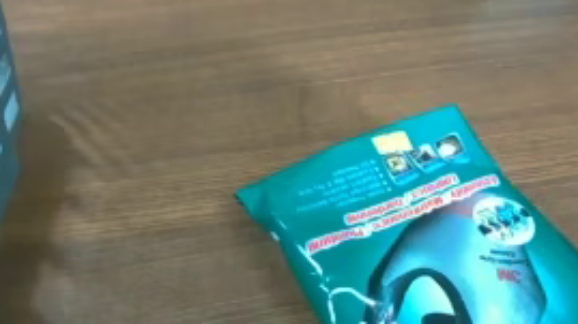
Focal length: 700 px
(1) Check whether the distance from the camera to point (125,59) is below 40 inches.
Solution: Yes.
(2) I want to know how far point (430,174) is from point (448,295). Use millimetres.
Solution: 77 millimetres.
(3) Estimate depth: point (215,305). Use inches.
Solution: 13.1 inches.
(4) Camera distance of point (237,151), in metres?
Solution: 0.403 metres.
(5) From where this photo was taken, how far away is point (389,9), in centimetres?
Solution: 50.2 centimetres.
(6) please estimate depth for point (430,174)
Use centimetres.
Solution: 36.6 centimetres.
